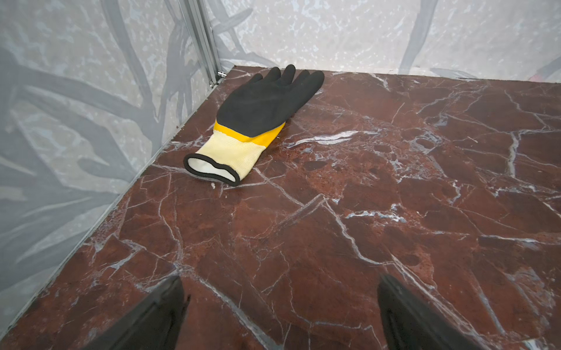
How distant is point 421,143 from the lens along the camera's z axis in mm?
250

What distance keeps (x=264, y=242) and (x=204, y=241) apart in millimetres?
58

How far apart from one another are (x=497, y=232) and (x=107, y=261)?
0.36m

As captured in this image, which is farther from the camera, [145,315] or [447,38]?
[447,38]

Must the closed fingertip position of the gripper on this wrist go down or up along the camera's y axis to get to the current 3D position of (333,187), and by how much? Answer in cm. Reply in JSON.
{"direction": "up", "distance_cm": 3.7}

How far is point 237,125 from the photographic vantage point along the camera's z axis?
0.26m

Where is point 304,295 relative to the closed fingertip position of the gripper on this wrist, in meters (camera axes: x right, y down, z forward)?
(0.020, 0.040, 0.061)

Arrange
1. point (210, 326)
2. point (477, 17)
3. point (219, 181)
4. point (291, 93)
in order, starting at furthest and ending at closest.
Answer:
point (477, 17), point (291, 93), point (219, 181), point (210, 326)

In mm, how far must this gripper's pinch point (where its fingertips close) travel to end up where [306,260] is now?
83

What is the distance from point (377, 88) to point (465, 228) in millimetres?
240

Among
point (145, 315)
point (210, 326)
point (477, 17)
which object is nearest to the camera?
point (145, 315)

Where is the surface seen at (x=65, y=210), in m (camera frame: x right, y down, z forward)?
(-0.240, 0.038, 0.221)

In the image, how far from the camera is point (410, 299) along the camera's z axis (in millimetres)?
74

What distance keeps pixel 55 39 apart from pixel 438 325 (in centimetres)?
37.0

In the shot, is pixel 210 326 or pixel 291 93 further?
pixel 291 93

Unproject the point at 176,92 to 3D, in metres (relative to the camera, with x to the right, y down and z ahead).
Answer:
(-0.184, -0.138, 0.352)

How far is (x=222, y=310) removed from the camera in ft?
0.50

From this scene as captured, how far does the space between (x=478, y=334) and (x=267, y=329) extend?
0.15 m

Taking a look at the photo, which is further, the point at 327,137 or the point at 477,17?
the point at 477,17

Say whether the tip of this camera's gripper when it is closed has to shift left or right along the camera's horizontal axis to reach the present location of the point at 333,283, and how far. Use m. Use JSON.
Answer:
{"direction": "right", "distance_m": 0.045}

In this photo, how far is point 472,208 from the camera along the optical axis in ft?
0.63

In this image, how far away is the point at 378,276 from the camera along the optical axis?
161 millimetres

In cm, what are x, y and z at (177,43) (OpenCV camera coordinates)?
(-17.9, -21.7, 34.6)

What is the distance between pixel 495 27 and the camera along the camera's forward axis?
0.989 ft

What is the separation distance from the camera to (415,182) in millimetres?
214

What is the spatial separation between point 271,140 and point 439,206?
0.645ft

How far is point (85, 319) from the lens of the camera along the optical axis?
15.5cm
